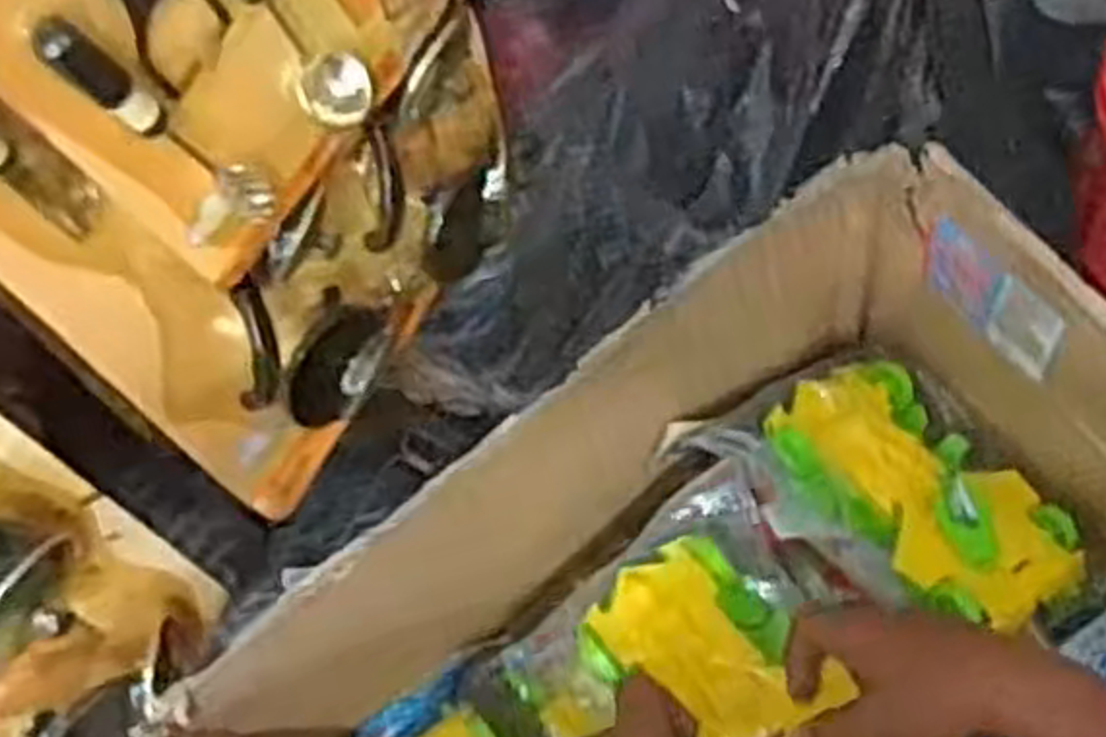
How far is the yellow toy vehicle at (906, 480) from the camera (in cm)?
70.2
